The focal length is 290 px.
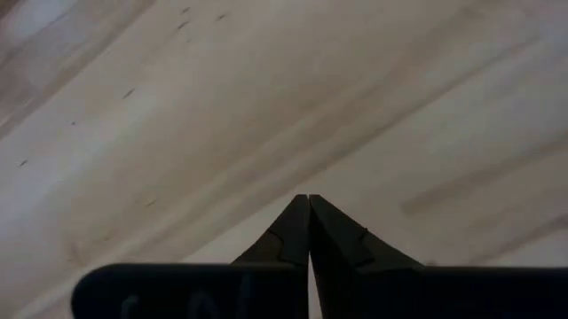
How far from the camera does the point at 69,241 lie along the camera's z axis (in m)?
0.16

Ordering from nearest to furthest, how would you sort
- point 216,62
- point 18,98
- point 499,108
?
point 499,108 → point 216,62 → point 18,98

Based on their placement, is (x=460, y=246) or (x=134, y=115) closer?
(x=460, y=246)

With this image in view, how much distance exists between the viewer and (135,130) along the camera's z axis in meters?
0.15

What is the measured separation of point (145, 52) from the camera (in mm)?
144

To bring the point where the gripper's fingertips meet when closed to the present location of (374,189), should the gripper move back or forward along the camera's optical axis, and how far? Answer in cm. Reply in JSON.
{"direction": "forward", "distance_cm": 1.9}

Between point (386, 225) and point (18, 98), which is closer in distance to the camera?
point (386, 225)

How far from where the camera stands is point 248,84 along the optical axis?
5.35 inches

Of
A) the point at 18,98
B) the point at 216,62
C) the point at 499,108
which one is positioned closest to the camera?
the point at 499,108

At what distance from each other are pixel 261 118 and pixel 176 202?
0.203ft

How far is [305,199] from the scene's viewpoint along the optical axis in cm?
10.2

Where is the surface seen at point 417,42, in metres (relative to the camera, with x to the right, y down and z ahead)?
(0.056, -0.051, 0.121)

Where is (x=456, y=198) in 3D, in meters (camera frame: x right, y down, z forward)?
(0.073, 0.016, 0.123)

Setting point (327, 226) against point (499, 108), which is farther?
point (499, 108)

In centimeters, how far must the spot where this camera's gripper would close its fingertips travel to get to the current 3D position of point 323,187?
2.5

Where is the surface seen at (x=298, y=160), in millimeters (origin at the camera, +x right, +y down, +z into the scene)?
(6, -1, 134)

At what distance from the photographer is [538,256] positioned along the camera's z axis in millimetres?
119

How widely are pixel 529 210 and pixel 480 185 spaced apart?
0.070 ft

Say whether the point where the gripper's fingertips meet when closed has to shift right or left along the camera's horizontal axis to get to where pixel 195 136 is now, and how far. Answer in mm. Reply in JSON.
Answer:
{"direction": "left", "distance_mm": 55}

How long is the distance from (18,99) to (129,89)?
71 millimetres

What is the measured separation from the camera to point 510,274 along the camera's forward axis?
0.04 m

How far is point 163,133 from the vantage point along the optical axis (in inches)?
5.74

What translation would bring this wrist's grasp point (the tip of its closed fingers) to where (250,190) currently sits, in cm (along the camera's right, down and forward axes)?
(-2.7, -0.5, 3.0)

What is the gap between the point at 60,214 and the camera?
160 millimetres

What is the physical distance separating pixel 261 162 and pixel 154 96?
6.5 cm

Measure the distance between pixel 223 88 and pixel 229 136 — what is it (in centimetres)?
2.4

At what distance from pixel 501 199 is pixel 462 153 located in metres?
0.03
